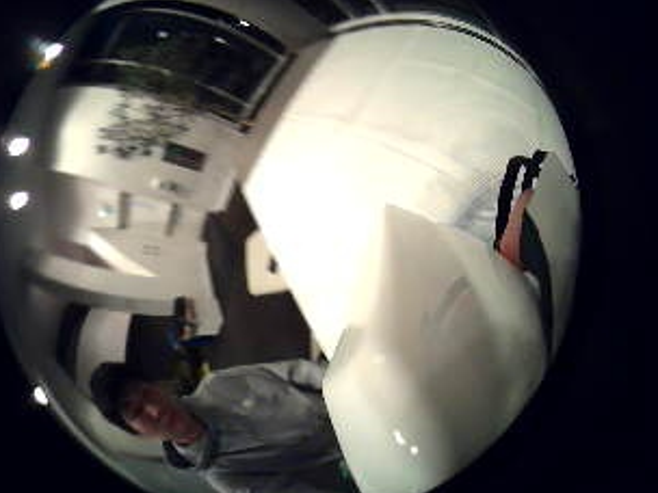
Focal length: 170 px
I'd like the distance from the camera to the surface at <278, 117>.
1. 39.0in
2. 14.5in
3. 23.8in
3
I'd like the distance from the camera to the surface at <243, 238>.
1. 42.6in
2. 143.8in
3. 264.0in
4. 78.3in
4
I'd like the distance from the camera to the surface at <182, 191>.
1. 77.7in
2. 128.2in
1
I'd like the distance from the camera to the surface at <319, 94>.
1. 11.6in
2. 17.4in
2
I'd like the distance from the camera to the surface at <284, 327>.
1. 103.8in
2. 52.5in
2
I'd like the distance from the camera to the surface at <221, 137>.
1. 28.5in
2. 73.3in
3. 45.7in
2
